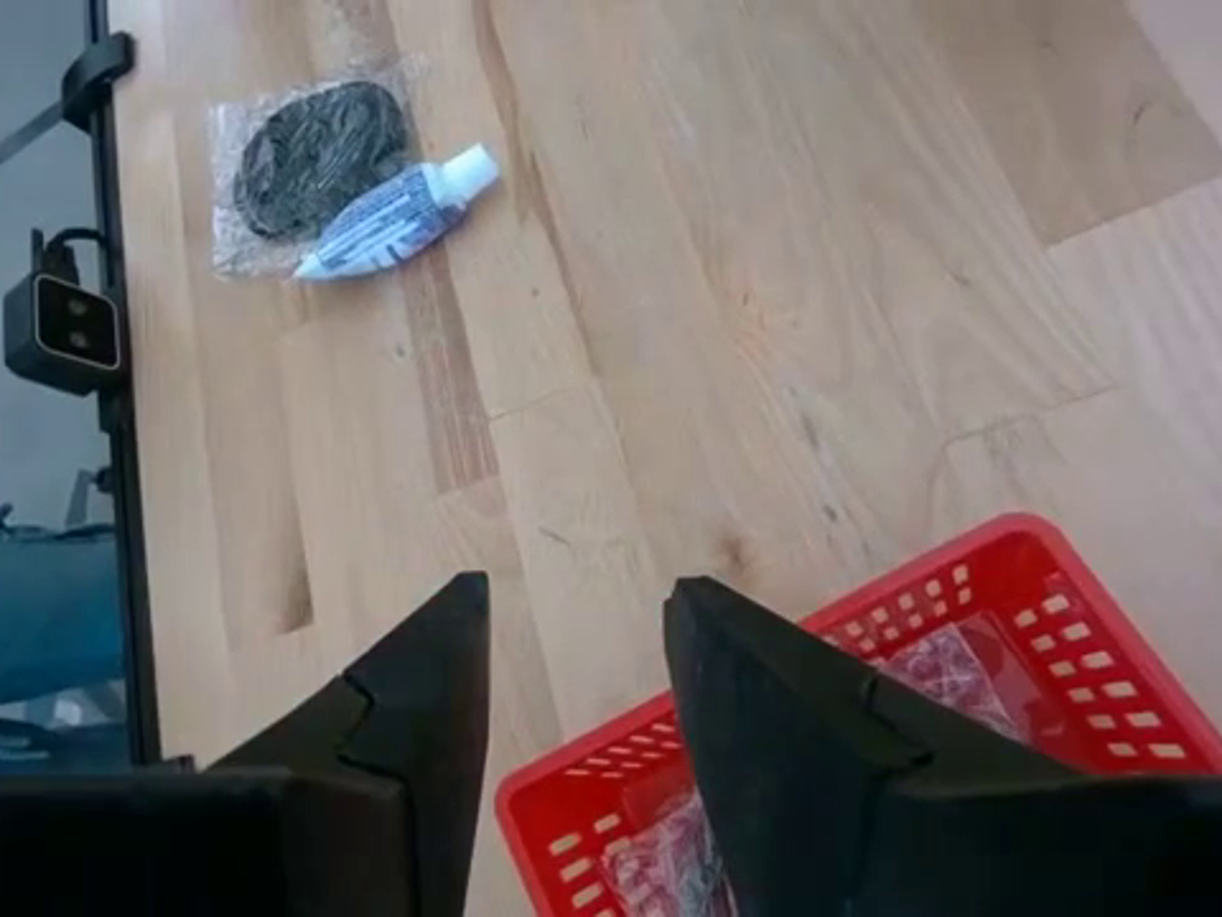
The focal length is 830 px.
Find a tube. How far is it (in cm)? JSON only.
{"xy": [408, 212], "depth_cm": 33.0}
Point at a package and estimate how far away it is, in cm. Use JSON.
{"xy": [314, 143], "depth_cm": 38.2}
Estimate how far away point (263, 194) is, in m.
0.392
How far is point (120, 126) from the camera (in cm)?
46.7
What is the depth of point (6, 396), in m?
1.744
